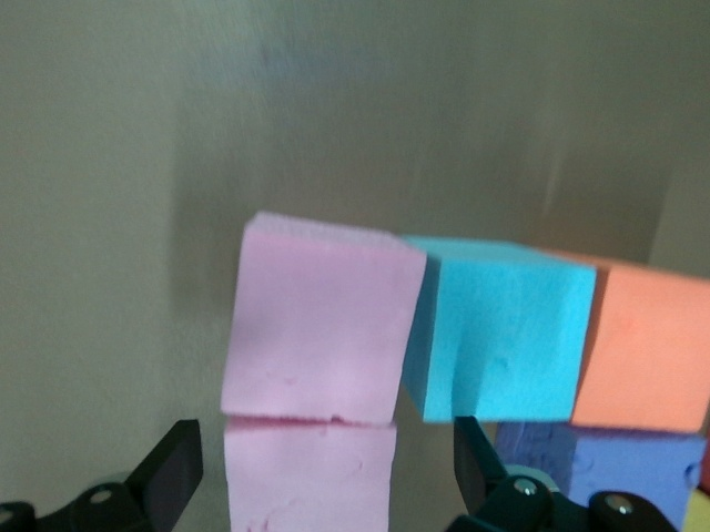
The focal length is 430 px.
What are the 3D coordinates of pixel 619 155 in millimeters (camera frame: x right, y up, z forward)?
(130, 56, 211)

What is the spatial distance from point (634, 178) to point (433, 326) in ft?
0.487

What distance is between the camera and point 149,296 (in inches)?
7.45

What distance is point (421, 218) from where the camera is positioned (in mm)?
202

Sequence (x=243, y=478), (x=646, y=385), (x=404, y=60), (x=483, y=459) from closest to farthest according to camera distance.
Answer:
(x=483, y=459) → (x=243, y=478) → (x=646, y=385) → (x=404, y=60)

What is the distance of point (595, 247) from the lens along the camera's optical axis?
0.219 m

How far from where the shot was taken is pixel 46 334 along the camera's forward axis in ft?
0.608

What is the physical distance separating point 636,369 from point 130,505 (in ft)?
0.568

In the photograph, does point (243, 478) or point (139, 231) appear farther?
point (139, 231)

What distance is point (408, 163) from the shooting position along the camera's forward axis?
0.642 feet

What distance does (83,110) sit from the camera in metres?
0.171

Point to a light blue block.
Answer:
(499,334)

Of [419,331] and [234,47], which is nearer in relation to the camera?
[419,331]

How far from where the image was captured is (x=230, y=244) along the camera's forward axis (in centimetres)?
19.0

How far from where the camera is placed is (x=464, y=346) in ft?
0.484

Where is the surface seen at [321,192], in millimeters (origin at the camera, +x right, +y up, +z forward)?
(-16, 34, 192)

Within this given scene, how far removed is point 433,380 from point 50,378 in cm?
16.8

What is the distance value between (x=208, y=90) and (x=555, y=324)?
16.4cm
